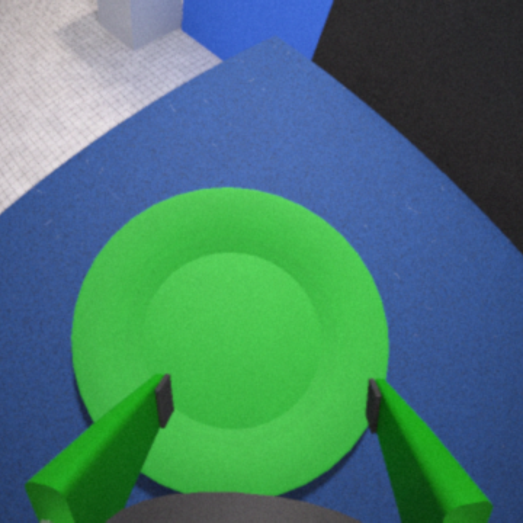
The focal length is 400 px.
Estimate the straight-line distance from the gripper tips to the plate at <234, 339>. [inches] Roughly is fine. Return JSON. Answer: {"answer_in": 5}
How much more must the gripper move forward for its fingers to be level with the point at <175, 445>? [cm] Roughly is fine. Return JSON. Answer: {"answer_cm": 6}
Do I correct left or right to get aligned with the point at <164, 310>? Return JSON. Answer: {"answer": "left"}
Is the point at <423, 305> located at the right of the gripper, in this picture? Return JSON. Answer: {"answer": true}
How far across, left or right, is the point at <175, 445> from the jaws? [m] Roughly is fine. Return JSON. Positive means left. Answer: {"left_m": 0.07}
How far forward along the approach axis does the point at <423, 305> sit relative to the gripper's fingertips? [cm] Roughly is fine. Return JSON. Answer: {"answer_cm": 16}
